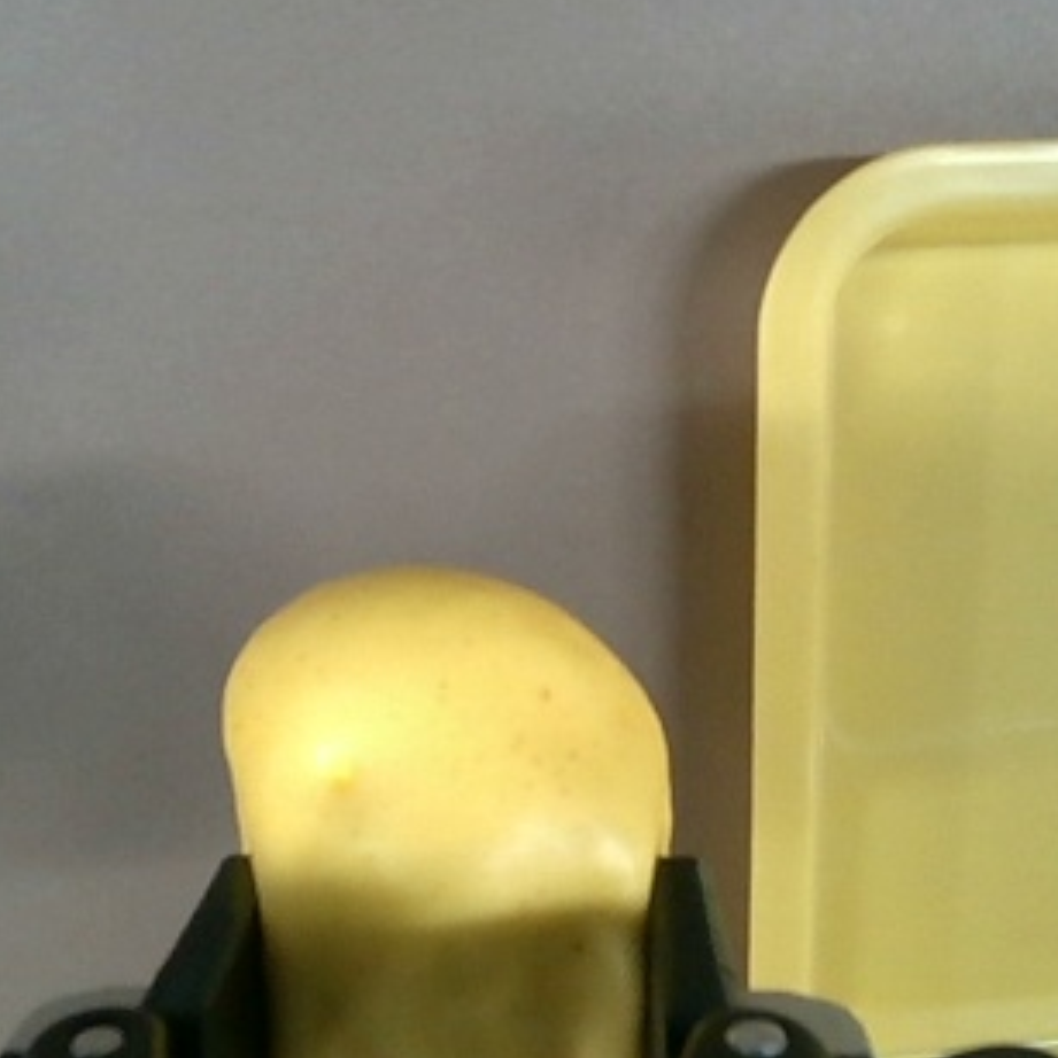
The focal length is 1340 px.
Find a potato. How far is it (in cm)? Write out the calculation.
Pixel: (446, 952)
Edges: (263, 932), (642, 932)
Apparent span = 642 - 263 = 379 px
Physical span ≈ 3.9 cm
Distance from the camera = focal length × physical span / apparent span = 1340 × 3.9 / 379 = 13.8 cm
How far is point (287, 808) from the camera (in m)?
0.132
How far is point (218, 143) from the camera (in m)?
0.271
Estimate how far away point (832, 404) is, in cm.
29.5
